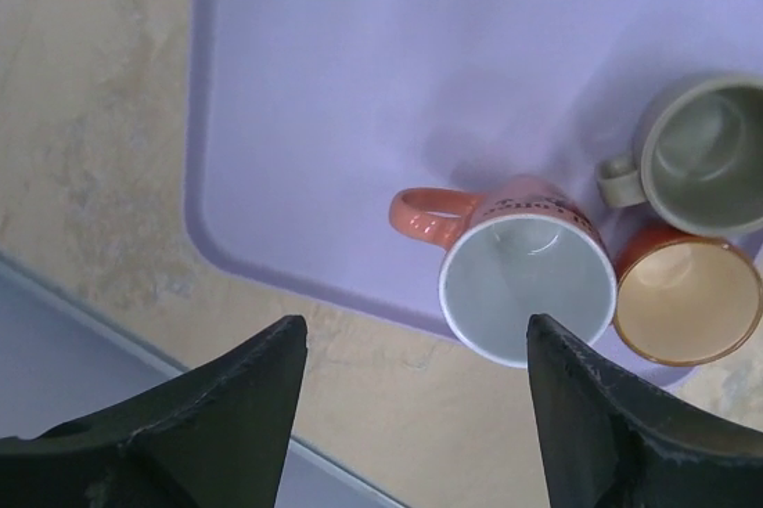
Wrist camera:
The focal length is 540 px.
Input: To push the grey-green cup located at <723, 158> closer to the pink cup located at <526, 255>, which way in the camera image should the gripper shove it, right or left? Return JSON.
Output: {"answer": "left"}
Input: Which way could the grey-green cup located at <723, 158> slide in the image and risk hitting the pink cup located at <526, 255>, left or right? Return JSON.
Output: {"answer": "left"}
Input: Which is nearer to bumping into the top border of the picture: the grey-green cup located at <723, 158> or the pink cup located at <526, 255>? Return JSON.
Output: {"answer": "the grey-green cup"}
